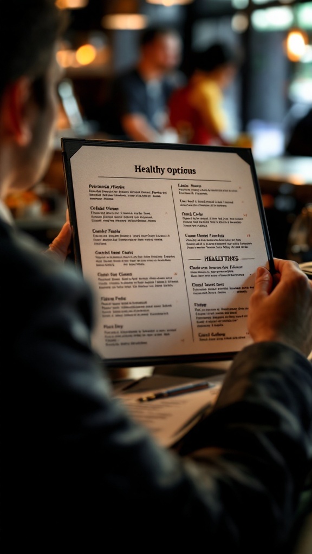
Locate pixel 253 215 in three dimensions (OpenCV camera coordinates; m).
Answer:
(0.18, -0.11, 1.04)

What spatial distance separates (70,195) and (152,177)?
6.0 inches

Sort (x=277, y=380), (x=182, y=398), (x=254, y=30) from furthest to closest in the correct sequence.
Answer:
(x=254, y=30) → (x=182, y=398) → (x=277, y=380)

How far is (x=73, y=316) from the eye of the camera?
0.51 m

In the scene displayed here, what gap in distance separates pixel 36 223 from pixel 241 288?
192cm

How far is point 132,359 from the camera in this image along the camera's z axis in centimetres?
90

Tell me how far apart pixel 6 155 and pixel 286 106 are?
21.5ft

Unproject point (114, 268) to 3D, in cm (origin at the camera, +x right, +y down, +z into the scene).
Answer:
(-7, -1, 93)

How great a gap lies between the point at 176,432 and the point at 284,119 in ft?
21.6

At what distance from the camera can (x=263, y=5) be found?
6.65 metres

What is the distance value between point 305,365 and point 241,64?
22.0 ft

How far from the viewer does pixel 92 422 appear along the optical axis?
1.62 feet

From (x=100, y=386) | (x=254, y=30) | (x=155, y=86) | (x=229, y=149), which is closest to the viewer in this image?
(x=100, y=386)

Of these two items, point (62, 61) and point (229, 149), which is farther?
point (62, 61)

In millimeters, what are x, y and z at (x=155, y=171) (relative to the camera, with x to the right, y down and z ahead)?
(0, -183, 1011)

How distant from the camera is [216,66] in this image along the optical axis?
170 inches

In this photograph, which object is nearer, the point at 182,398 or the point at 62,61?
the point at 182,398

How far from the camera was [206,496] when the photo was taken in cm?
55

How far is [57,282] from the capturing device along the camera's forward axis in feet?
1.63

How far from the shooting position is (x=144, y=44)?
483 centimetres

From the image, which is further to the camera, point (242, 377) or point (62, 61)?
point (62, 61)

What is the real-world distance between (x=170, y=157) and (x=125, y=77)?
13.4 feet

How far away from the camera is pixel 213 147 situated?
107 cm
